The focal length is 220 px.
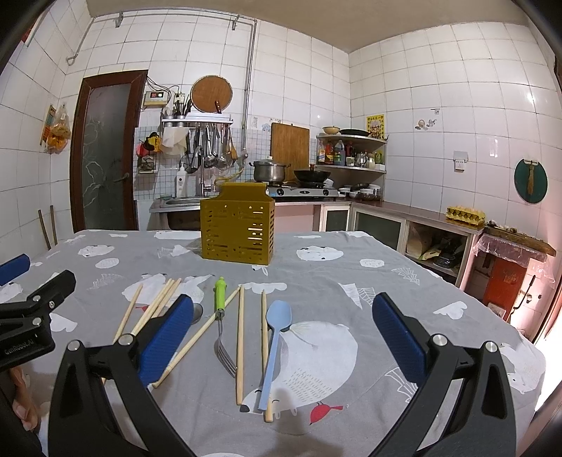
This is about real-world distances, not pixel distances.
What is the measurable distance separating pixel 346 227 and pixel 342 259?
1408 mm

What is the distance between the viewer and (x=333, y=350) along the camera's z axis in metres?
0.21

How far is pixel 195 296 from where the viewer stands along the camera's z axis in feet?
1.00

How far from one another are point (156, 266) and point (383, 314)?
43.0cm

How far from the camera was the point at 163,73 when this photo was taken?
1252 mm

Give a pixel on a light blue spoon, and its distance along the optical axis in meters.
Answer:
[276, 338], 0.229 meters

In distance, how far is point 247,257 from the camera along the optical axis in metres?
0.44

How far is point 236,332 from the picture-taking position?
0.775 feet

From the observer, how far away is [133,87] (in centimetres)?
116.0

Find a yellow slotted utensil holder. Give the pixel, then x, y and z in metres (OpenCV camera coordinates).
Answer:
(237, 230), at (-0.090, 0.000, 0.434)

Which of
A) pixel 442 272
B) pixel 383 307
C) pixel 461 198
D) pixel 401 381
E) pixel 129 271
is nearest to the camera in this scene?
pixel 383 307

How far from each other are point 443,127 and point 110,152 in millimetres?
2828

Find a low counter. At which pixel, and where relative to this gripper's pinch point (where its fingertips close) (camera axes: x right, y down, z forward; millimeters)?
(422, 218), offset (921, -118, 1079)

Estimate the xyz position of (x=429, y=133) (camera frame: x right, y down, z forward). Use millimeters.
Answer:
(1353, -895, 1501)

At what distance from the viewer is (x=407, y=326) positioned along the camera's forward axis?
71 millimetres

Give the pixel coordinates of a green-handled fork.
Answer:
(221,316)

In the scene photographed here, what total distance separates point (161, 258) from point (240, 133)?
1595 mm

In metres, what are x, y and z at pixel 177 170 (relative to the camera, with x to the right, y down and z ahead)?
(-0.843, -0.485, 1.557)

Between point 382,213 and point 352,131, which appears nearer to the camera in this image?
point 382,213

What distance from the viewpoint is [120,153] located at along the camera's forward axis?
4.254 feet

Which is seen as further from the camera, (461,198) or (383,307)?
(461,198)
